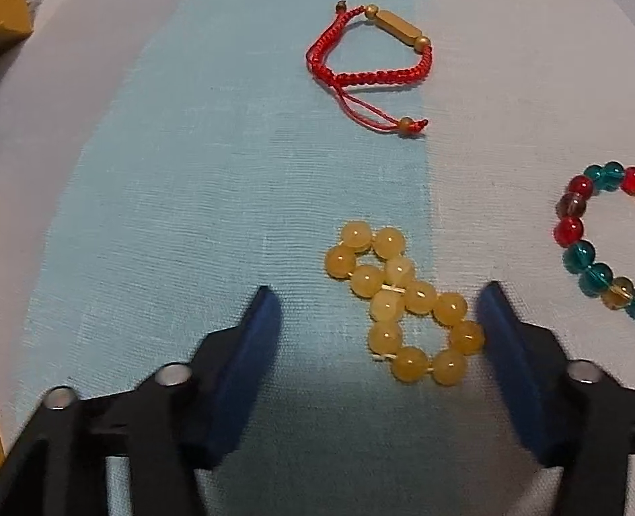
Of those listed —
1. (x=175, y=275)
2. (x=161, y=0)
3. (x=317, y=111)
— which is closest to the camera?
(x=175, y=275)

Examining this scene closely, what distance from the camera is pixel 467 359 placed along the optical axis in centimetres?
10.9

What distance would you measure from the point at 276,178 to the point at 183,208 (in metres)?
0.036

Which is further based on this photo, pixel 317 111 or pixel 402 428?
pixel 317 111

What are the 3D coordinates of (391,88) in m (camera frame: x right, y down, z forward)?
(0.030, -0.069, 0.157)

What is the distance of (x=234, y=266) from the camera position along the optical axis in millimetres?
131

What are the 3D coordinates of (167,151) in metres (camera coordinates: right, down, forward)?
(-0.062, -0.041, 0.156)

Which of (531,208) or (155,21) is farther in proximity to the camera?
(155,21)

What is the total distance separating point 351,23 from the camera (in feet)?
0.606

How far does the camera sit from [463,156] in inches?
5.47

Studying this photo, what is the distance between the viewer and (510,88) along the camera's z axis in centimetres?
15.3

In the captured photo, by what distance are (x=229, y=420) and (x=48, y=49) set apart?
0.935ft

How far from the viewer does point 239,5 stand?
20.7 centimetres

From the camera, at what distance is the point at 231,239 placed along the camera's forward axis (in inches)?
5.32

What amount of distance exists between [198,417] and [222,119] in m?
0.124

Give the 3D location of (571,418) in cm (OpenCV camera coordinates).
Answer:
(4.6, 3.2, 6.3)

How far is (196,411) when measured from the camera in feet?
0.246

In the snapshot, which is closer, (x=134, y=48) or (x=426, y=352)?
(x=426, y=352)

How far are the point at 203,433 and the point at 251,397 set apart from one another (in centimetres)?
2.3

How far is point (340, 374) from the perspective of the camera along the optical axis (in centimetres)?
11.3

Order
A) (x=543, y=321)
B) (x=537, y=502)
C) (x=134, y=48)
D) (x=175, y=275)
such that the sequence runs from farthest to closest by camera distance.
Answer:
(x=134, y=48)
(x=175, y=275)
(x=543, y=321)
(x=537, y=502)

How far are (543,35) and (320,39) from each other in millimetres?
119

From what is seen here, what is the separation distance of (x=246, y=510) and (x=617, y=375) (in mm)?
115
